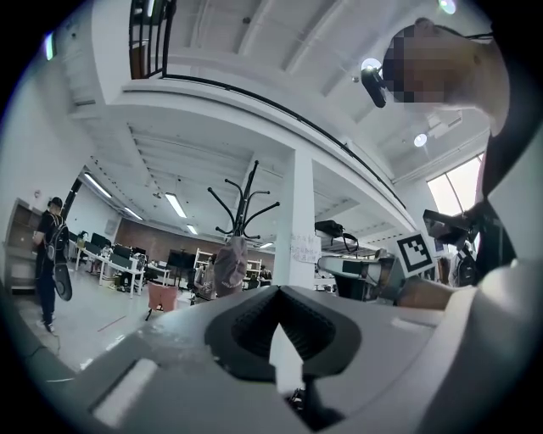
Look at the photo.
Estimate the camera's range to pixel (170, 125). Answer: About 90.1 cm from the camera.
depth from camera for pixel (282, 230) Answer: Around 100.7 cm.
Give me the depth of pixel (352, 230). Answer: 355.7 cm.
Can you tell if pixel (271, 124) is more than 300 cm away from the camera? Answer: No.
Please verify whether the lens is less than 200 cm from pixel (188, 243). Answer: No.
